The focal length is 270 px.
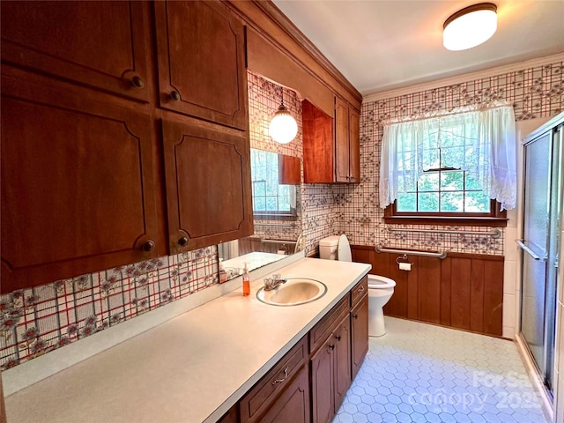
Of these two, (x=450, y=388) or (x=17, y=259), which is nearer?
(x=17, y=259)

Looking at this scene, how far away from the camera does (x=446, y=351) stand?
2303 mm

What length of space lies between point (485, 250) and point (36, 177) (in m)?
3.06

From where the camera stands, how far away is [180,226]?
97 centimetres

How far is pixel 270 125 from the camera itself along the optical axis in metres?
1.97

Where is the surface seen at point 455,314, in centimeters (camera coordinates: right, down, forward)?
(167, 99, 263)

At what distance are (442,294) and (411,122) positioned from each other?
1.71m

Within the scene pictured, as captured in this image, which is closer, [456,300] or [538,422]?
[538,422]

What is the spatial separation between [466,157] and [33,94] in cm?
288

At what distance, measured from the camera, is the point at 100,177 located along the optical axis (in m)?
0.74

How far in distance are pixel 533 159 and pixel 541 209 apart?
435 millimetres

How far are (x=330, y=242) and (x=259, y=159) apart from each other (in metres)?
1.17

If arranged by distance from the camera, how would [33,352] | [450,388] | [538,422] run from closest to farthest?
[33,352], [538,422], [450,388]

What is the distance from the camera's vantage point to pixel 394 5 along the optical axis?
1519mm

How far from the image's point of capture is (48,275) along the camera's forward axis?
2.17ft

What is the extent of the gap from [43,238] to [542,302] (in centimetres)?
266

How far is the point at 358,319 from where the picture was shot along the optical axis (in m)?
1.95

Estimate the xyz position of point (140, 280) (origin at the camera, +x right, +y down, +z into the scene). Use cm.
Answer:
(-62, 30, 119)

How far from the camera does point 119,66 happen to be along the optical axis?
30.7 inches

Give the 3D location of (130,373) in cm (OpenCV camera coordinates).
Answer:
(-51, 55, 92)

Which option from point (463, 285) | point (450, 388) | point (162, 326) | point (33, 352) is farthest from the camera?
point (463, 285)

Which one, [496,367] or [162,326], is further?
[496,367]

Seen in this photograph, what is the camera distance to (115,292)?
110 centimetres
